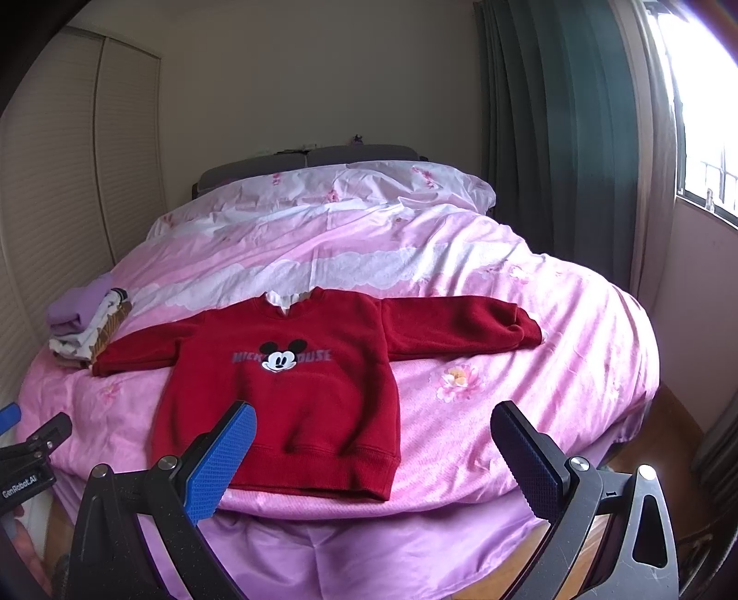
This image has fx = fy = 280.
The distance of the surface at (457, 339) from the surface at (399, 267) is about 9.7in.
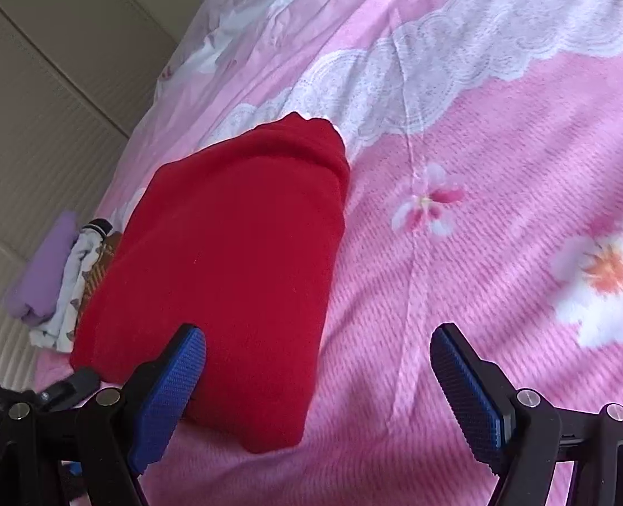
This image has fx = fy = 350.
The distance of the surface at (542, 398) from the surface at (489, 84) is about 7.9in.
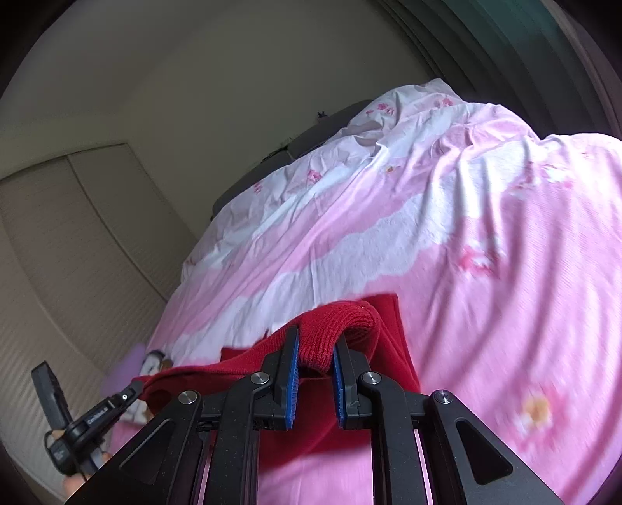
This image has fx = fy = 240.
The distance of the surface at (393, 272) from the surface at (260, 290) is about 12.1in.
